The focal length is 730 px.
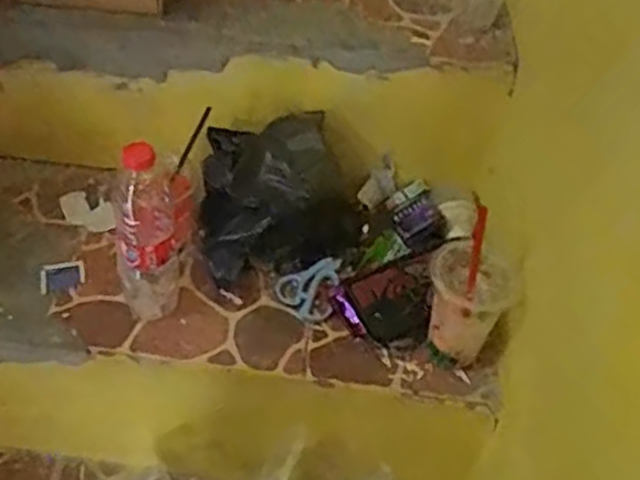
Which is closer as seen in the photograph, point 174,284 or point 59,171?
point 174,284

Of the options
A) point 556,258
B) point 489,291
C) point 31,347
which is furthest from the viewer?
point 556,258

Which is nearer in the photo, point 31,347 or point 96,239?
point 31,347

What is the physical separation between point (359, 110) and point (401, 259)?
0.655ft

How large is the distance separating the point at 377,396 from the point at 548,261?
267 millimetres

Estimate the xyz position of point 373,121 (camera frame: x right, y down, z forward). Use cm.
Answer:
(6.9, -15.6, 95.8)

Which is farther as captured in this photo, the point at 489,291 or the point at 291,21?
the point at 291,21

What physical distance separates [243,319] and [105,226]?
251 millimetres

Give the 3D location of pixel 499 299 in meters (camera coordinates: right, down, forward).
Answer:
(0.177, 0.058, 0.744)

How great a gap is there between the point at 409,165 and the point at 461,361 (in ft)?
0.991

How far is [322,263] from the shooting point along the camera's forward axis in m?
0.928

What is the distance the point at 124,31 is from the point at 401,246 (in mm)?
461

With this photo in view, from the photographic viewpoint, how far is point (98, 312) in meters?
0.866

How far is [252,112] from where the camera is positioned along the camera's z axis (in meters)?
0.963

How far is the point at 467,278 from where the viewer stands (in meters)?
0.762

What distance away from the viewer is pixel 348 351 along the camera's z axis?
33.45 inches

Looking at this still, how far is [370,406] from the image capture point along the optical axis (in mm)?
886

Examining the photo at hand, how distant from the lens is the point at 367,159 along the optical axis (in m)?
0.988

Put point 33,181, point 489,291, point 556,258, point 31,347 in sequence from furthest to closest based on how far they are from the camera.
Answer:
point 33,181
point 556,258
point 31,347
point 489,291

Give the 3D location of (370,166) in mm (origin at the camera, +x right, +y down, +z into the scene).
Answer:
(68, -100, 995)

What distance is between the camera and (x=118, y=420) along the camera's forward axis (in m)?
0.921

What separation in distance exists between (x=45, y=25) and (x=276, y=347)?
0.615 m

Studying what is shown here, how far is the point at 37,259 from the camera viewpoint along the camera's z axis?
3.051ft
